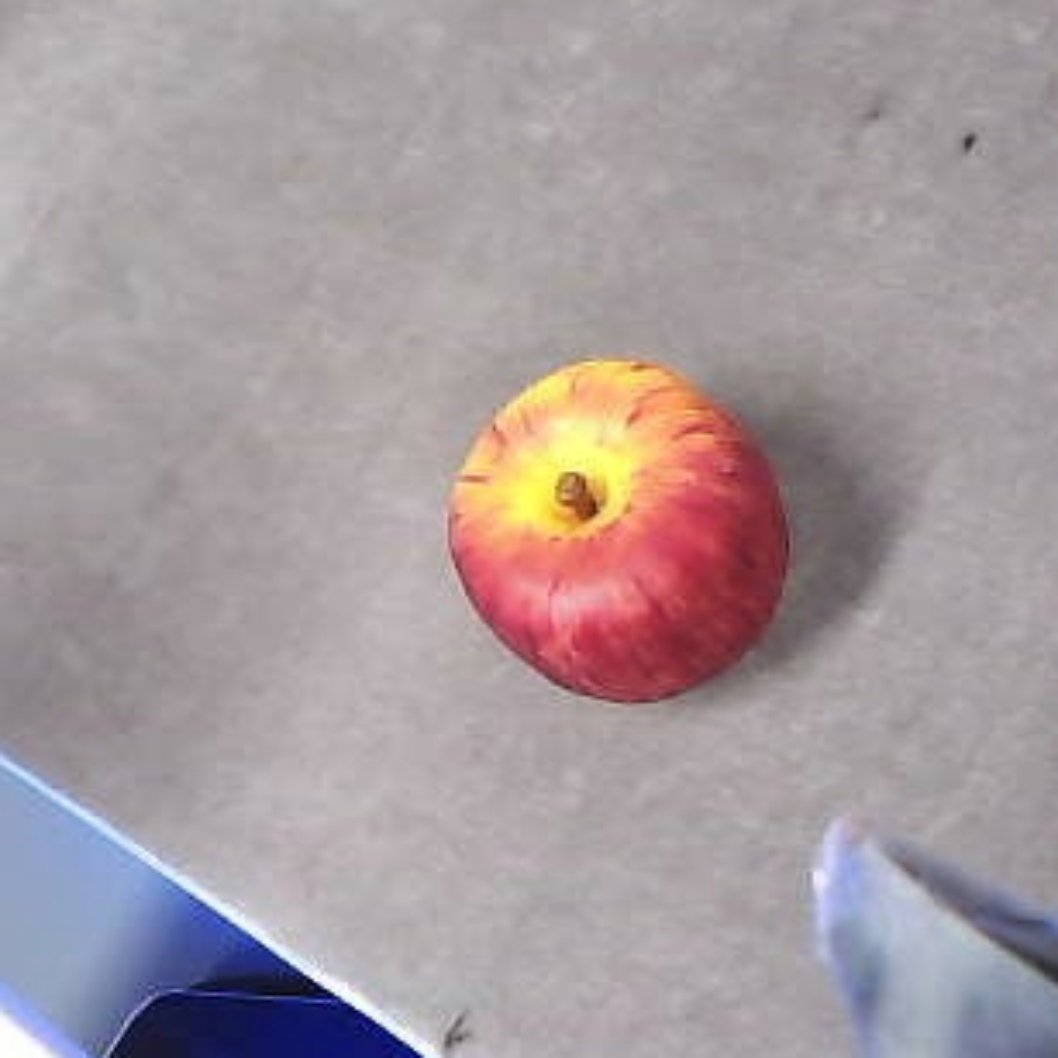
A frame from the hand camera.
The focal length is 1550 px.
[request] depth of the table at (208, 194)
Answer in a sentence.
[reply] The picture puts the table at a depth of 18.3 inches.
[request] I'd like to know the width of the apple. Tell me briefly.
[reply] The estimated width of the apple is 2.9 inches.
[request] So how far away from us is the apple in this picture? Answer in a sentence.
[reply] The z-distance from the camera to the apple is 12.4 inches.
